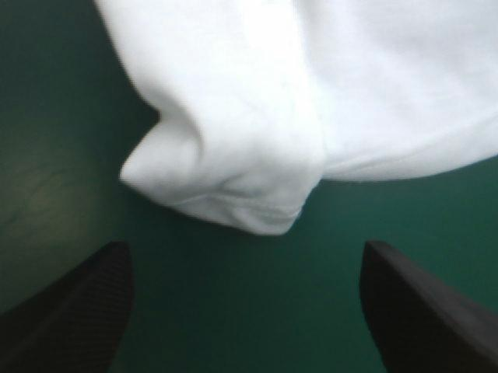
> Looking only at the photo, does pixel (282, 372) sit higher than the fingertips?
No.
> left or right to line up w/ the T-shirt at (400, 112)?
Right.
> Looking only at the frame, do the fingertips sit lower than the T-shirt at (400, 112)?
Yes.
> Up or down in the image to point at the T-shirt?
Up.
